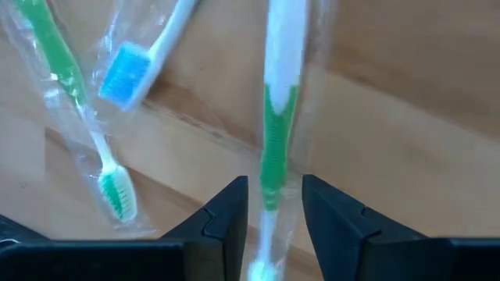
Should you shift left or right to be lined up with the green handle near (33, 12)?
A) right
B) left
B)

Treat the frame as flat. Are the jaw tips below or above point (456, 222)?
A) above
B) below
A)

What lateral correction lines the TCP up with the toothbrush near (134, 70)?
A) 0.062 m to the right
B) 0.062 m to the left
B)

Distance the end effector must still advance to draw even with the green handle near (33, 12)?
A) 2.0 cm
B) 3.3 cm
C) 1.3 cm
B)

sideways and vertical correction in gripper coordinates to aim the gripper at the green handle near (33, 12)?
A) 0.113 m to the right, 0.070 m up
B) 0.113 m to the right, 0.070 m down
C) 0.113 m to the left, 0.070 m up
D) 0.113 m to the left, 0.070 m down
C)

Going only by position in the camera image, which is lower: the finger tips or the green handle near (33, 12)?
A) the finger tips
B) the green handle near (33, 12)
A)

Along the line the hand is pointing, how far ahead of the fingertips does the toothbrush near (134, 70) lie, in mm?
14 mm

